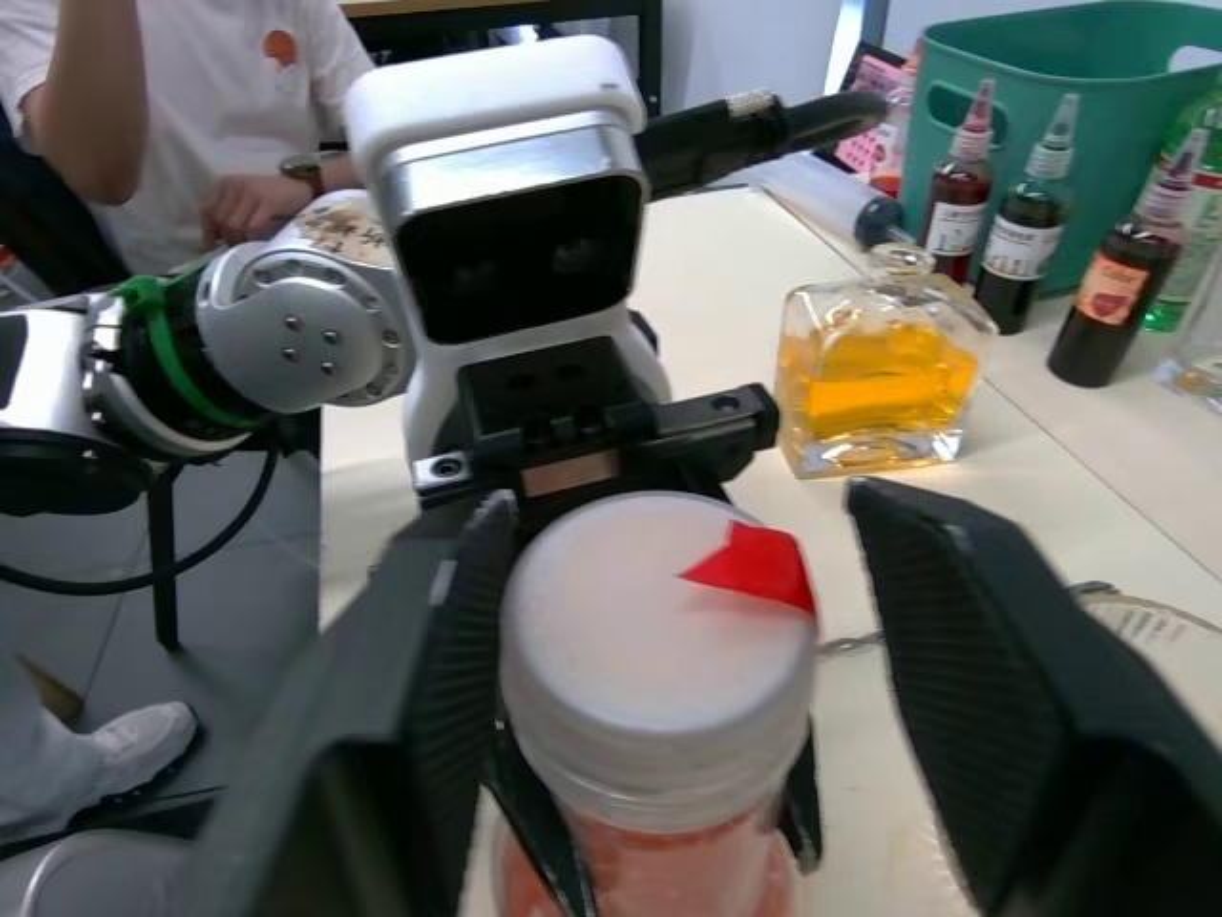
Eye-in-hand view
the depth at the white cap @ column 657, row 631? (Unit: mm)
The white cap @ column 657, row 631 sits about 90 millimeters away.
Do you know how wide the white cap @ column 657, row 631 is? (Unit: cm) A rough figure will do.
Close to 4 centimeters.
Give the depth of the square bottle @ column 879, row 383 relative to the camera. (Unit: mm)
Around 371 millimeters.
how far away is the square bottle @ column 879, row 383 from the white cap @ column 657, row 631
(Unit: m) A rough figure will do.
approx 0.31 meters
